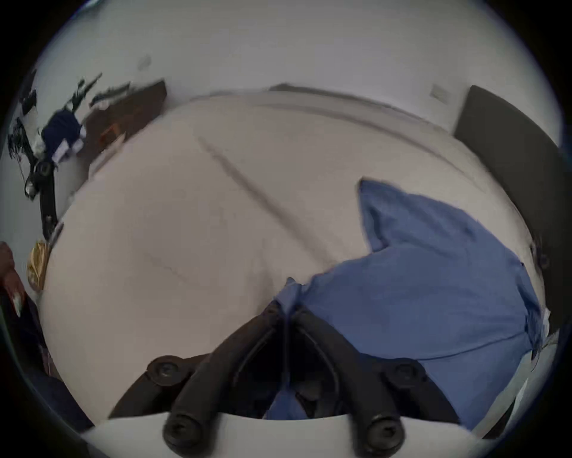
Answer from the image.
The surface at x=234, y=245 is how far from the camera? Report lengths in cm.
around 19.3 centimeters

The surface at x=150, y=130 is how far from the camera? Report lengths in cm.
around 48.1 centimeters

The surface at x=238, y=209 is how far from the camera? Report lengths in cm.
around 22.5 centimeters

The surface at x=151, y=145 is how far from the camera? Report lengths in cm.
around 38.4 centimeters

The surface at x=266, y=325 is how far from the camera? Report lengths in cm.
around 7.6 centimeters

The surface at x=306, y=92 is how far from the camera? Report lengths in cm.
around 75.0 centimeters

